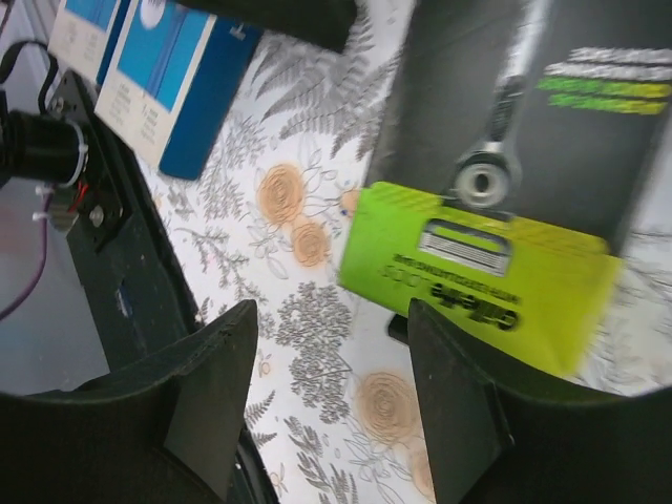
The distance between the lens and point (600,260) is 12.9 centimeters.
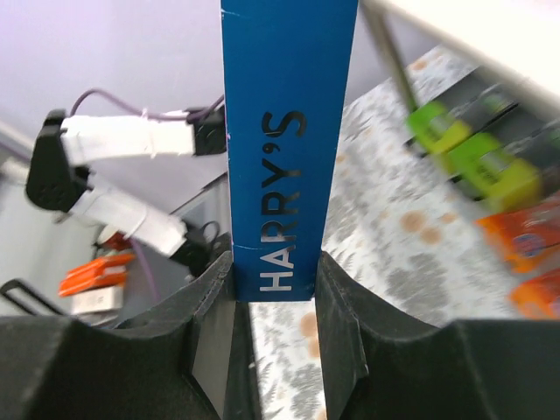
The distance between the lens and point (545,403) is 2.9 centimeters.
